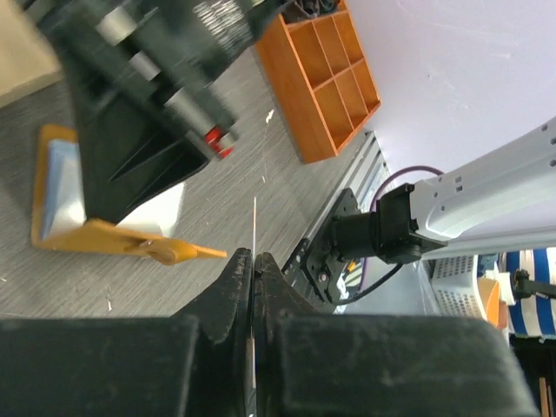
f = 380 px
what depth is the point at x=4, y=242 at
I need it in millimetres. Somewhere near 217 mm.
farther from camera: the point at x=110, y=93 than the point at x=221, y=162? True or false? false
Looking at this photo, what's the depth of the point at x=321, y=146? I need it in millimetres. 504 mm from the camera.
Find the depth of the point at x=431, y=125. I need it in millimetres. About 717 mm from the camera.
